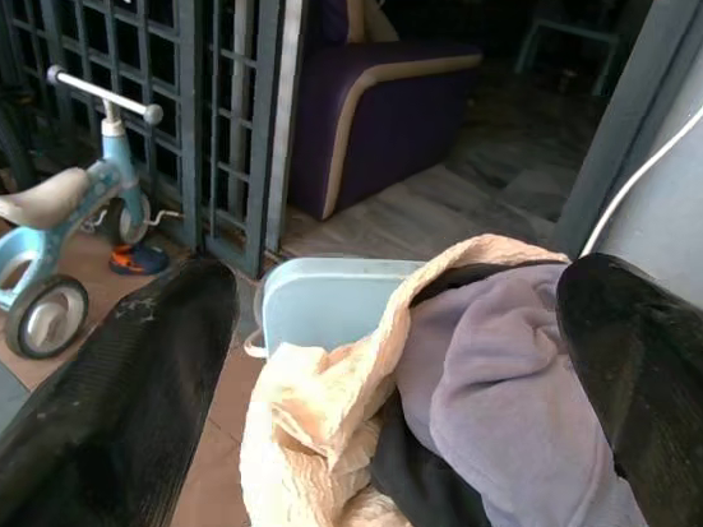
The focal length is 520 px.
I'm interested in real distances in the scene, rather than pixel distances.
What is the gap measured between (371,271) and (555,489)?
23.1 cm

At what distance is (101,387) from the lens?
62mm

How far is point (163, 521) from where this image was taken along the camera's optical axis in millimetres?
74

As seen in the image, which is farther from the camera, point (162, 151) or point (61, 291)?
point (162, 151)

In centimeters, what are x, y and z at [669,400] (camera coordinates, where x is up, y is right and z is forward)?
(-1.8, 4.3, 6.9)

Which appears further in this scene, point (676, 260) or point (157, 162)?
point (157, 162)

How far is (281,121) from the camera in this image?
123.1 cm

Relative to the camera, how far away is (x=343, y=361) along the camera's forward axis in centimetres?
28.8

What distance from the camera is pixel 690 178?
2.436 ft

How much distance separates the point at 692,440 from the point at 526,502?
0.159 meters

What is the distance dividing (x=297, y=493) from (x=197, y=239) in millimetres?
1144

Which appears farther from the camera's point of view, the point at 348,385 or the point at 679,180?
the point at 679,180

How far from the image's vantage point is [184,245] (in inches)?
53.62

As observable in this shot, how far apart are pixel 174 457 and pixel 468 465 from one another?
169 mm

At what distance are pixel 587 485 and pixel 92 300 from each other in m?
1.191

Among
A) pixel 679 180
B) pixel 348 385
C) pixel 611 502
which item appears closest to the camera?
pixel 611 502

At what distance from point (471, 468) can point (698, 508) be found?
160 mm

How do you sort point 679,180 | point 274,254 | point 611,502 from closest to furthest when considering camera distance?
1. point 611,502
2. point 679,180
3. point 274,254

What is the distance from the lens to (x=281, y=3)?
3.371ft

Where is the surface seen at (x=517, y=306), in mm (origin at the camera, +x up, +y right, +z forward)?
(-22, 84, 261)

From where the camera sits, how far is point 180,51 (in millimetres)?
1116

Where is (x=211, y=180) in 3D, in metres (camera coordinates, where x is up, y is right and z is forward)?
(0.201, -0.337, 1.267)

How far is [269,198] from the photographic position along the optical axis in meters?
1.323
